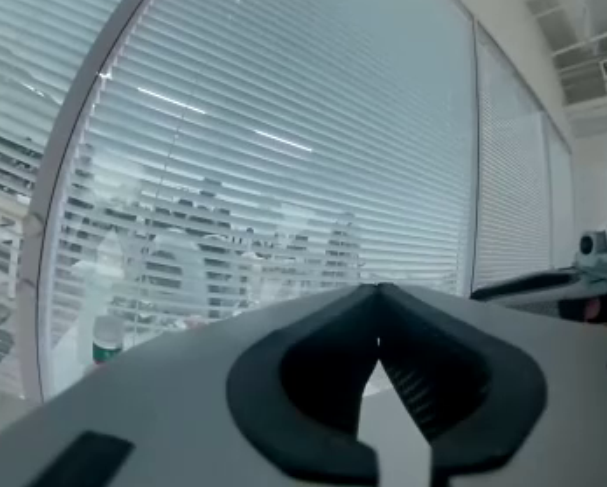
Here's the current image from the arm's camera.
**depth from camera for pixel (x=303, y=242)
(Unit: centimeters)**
about 59.1 centimeters

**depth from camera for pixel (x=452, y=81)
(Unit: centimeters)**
about 76.4 centimeters

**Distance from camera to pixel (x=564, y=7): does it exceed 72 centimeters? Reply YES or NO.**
YES

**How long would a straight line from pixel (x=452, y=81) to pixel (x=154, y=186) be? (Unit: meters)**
about 1.016 meters

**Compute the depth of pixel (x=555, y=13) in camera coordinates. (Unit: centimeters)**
about 114.1 centimeters

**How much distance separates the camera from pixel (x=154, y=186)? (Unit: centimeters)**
about 45.4 centimeters

